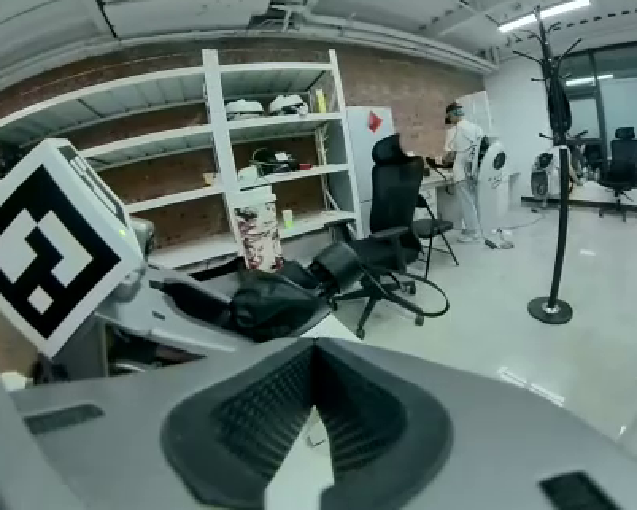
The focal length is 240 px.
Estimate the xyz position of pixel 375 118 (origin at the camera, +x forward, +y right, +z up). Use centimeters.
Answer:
(188.0, 51.1, 120.3)

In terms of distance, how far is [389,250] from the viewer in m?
1.40

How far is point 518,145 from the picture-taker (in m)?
3.14

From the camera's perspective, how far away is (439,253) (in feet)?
7.60

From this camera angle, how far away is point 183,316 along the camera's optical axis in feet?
0.43

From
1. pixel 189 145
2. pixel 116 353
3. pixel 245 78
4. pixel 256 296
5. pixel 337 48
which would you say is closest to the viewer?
pixel 116 353

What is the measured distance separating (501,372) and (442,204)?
2212 mm

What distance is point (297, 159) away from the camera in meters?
2.28

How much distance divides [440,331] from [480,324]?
9.92 inches

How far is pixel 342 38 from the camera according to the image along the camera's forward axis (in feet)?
6.45

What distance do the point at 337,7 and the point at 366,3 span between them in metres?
0.33

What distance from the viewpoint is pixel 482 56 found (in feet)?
9.52

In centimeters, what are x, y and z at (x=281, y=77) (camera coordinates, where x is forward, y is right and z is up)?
(162.7, -30.6, 144.1)

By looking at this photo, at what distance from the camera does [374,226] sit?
5.560 feet

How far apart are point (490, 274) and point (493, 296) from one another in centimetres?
34.7

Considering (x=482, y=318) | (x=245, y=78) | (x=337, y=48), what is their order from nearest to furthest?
(x=482, y=318), (x=245, y=78), (x=337, y=48)

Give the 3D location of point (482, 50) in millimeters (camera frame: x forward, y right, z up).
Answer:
(2775, 2899, 3492)

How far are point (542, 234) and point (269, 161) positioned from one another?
9.762 feet

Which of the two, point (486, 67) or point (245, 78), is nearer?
point (245, 78)

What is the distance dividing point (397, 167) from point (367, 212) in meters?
0.67

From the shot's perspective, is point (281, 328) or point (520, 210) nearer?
point (281, 328)

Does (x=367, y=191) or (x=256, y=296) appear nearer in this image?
(x=256, y=296)

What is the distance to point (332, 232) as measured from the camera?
2.51 metres
